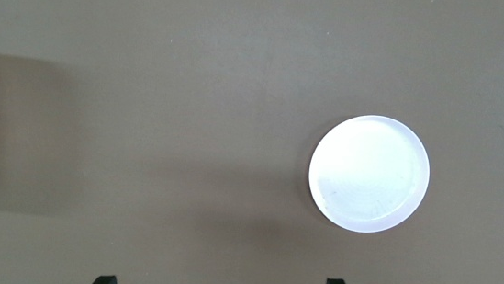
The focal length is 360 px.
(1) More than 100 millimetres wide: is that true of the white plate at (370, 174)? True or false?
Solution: true
